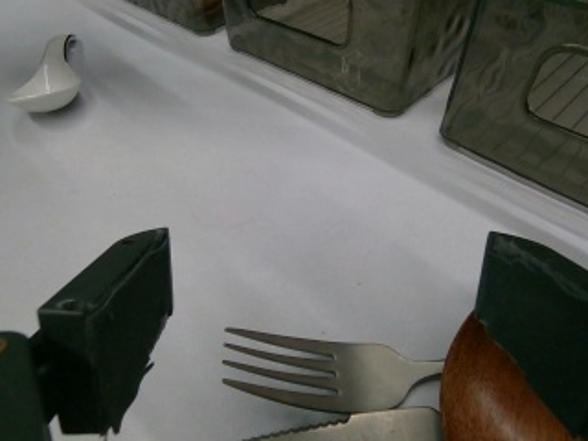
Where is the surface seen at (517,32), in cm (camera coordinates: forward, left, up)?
(15.5, -8.6, 7.3)

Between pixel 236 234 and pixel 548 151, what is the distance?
139 mm

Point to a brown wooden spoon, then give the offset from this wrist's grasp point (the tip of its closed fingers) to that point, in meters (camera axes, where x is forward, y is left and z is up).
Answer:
(491, 394), offset (-0.004, -0.047, -0.040)

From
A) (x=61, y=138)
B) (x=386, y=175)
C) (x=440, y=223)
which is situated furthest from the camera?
(x=61, y=138)

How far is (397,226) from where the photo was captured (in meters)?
0.176

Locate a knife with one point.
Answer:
[355,429]

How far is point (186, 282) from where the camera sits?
0.534ft

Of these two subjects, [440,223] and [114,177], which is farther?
[114,177]

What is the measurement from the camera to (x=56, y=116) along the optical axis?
0.821 ft

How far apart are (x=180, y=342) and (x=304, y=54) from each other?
0.183 metres

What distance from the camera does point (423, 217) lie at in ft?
0.587

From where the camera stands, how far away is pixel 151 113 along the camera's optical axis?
0.247m

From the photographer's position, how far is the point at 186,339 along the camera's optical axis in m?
0.146

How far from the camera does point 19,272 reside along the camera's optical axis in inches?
6.70

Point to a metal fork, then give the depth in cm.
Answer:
[327, 362], 13.6 cm

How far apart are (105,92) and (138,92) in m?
0.024

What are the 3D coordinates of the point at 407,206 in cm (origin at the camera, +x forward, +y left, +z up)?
(18.3, -5.1, 0.6)

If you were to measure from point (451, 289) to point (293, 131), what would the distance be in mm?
121

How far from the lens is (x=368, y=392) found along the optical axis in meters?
0.129

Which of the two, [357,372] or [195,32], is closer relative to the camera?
[357,372]
